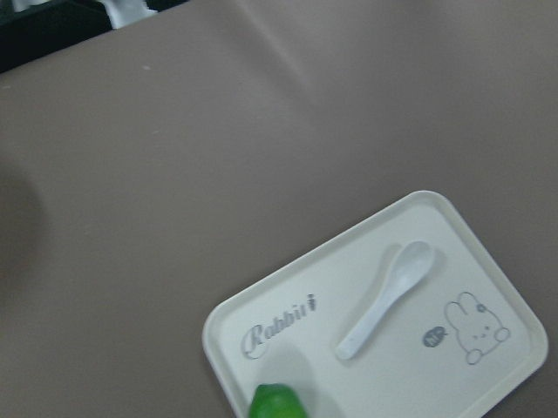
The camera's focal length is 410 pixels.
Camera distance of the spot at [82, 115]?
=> 409 millimeters
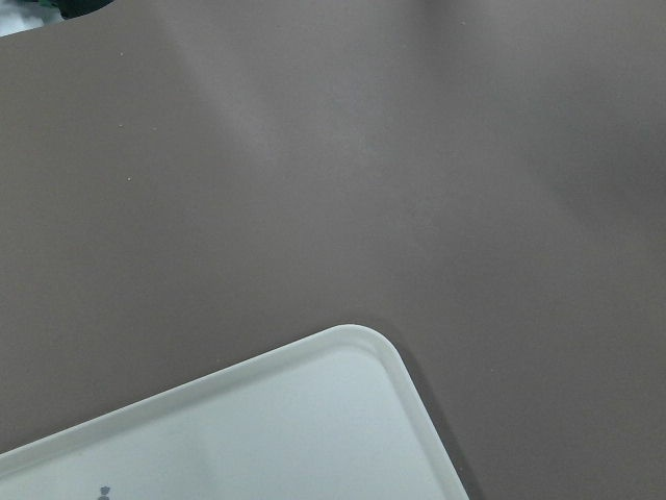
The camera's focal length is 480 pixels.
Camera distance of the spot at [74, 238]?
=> 355 millimeters
